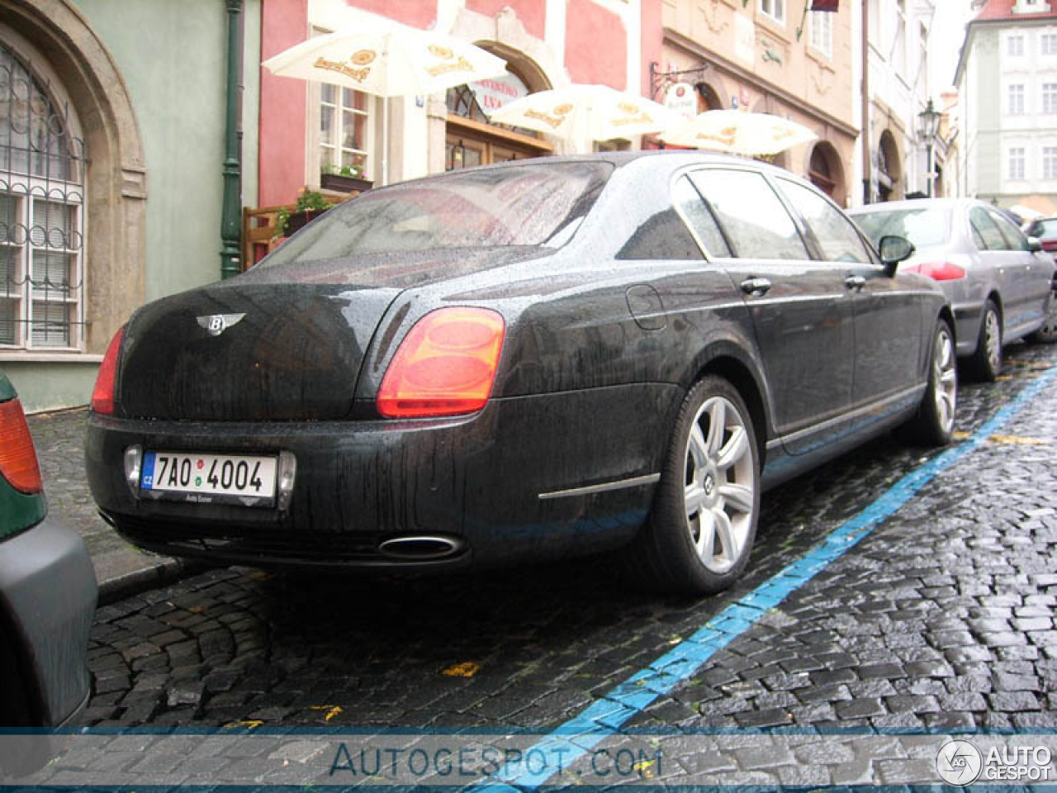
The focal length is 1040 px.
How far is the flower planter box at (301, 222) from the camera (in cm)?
843.8
